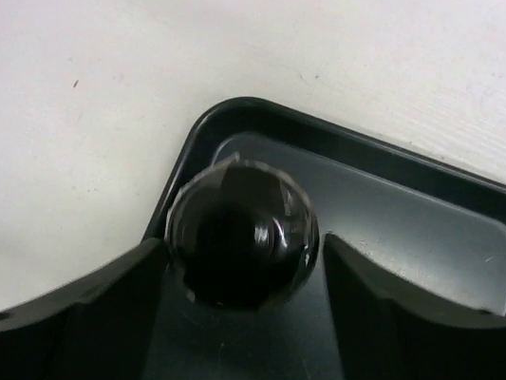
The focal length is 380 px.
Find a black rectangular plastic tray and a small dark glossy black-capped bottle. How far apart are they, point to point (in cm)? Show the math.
Black rectangular plastic tray: pixel (467, 237), depth ≈ 23.9 cm
Small dark glossy black-capped bottle: pixel (241, 236), depth ≈ 12.7 cm
Gap across the image ≈ 14.2 cm
Depth gap = 23.9 - 12.7 = 11.2 cm
Distance = √(gap across the image² + depth gap²) = √(14.2² + 11.2²) = 18.1 cm
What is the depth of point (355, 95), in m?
0.259
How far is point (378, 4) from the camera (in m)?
0.271
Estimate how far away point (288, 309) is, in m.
0.235
